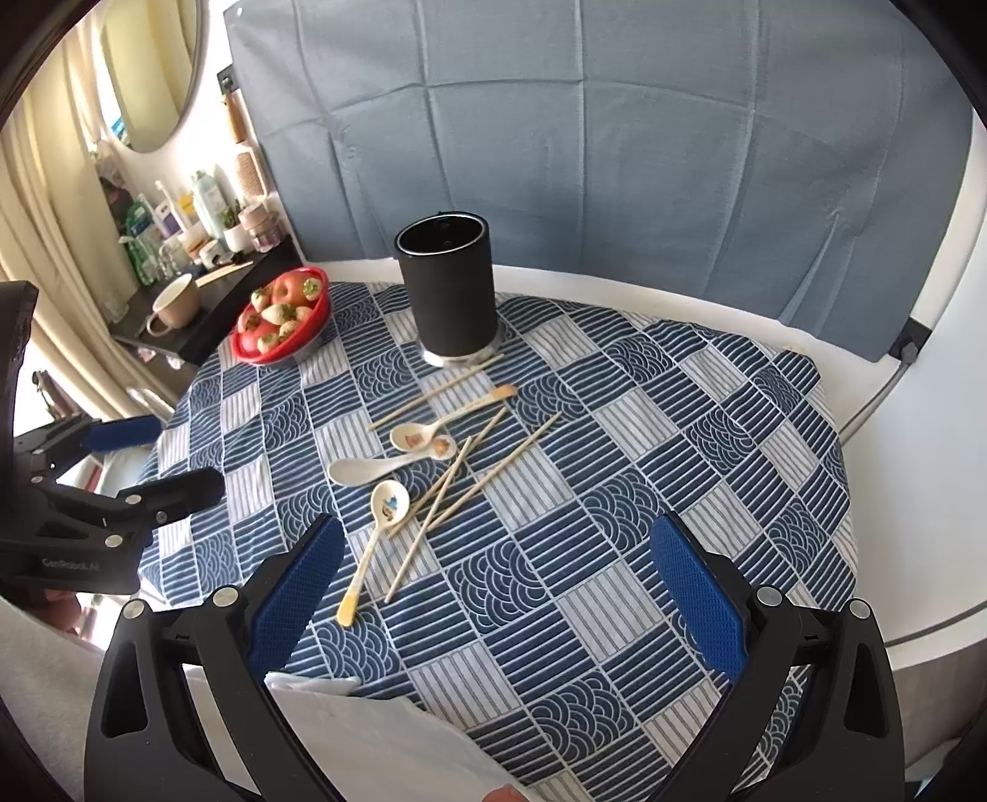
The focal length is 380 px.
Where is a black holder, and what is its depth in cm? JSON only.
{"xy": [447, 237], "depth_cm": 43.9}
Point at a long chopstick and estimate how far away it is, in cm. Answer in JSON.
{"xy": [488, 363], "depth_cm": 47.0}
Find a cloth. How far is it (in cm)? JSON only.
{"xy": [532, 625], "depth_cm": 29.0}
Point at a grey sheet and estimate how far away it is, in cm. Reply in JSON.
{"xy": [765, 157], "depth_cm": 29.2}
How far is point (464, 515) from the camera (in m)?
0.36
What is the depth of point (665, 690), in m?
0.24
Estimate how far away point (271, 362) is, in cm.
45.2
